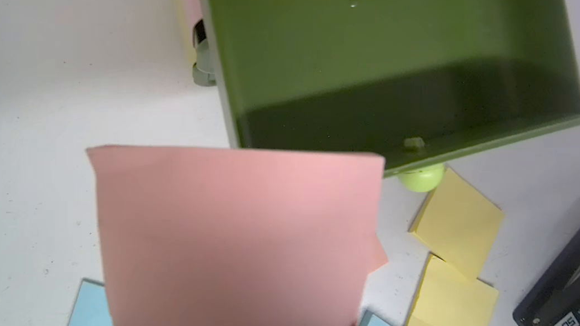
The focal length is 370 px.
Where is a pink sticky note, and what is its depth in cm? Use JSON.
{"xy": [241, 248], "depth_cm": 8.4}
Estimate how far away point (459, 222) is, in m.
0.38
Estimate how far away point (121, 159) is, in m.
0.08
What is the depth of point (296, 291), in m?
0.09
